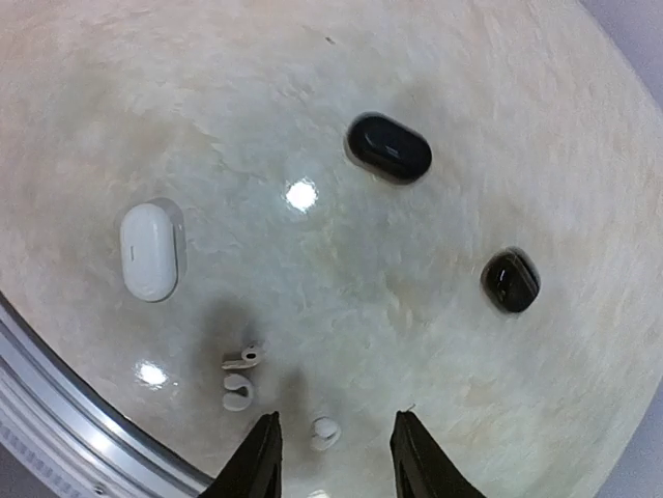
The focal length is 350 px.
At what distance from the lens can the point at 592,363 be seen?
0.31 m

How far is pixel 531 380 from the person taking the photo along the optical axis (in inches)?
11.48

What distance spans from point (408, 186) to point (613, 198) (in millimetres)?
274

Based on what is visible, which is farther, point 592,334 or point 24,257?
point 592,334

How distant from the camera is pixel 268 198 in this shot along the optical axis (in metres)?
0.25

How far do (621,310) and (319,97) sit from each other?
40.8 cm

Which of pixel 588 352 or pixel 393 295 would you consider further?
pixel 588 352

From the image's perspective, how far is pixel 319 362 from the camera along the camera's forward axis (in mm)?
255

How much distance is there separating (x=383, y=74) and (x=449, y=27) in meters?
0.10

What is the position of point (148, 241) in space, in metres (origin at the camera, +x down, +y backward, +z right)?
(-0.004, -0.213, -0.122)

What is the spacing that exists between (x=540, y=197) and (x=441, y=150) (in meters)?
0.11

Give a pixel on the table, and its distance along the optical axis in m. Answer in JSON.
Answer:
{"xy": [466, 125], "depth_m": 0.283}

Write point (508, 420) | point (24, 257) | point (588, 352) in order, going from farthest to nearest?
point (588, 352) → point (508, 420) → point (24, 257)

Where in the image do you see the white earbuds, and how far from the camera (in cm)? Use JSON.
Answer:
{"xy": [325, 432], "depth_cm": 24.9}

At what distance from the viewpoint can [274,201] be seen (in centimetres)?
25.2

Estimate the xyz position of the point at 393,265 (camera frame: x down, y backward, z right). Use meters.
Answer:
(0.013, -0.267, 0.046)

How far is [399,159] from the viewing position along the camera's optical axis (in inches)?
9.74

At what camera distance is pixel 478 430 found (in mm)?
280

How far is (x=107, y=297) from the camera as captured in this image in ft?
0.74
